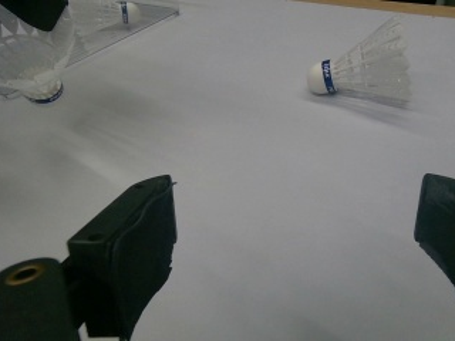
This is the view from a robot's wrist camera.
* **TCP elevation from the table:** 58 mm.
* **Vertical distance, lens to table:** 144 mm.
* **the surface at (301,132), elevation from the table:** 0 mm.
